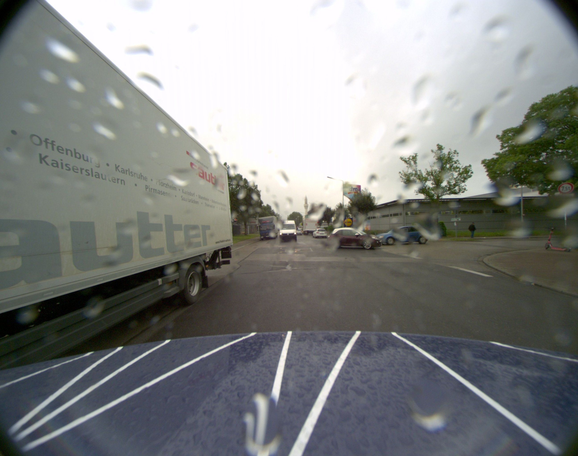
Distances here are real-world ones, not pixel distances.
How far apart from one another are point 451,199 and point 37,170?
116 feet

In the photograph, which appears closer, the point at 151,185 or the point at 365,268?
the point at 151,185

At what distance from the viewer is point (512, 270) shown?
721 centimetres

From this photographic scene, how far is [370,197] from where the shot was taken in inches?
1115

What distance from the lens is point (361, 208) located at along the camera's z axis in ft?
91.9

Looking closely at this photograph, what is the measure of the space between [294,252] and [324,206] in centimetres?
4009

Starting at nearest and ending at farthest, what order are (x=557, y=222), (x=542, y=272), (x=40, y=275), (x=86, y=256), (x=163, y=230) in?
(x=40, y=275) → (x=86, y=256) → (x=163, y=230) → (x=542, y=272) → (x=557, y=222)

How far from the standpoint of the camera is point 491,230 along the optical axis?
93.2 feet

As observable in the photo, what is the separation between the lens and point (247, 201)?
29.0 metres

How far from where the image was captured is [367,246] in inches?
519

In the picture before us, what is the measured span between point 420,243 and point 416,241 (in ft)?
1.48

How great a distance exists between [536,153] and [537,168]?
793 millimetres

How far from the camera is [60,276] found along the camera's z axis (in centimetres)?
187

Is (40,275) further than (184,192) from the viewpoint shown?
No

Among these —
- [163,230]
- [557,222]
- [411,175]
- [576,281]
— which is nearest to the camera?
[163,230]

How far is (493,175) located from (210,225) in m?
16.7

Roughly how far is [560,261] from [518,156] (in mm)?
6503

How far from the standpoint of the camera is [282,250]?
608 inches

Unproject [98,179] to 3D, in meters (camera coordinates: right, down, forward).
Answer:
(-2.20, -0.59, 2.33)

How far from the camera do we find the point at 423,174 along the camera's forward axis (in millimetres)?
22289

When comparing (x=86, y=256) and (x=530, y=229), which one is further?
(x=530, y=229)

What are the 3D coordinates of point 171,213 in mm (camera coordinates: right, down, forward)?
(-2155, -310, 3680)

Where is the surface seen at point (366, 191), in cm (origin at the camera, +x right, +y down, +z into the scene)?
(1087, -552, 2871)
